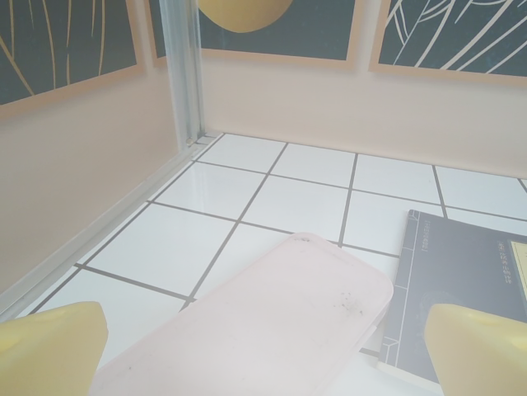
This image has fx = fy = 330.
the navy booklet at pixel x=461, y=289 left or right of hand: Right
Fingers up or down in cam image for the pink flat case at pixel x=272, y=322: Down
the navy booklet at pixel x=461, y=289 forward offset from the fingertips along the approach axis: 11.7 centimeters
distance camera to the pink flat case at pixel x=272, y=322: 19.2 centimeters
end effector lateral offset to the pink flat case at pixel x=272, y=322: Right by 0.4 centimeters
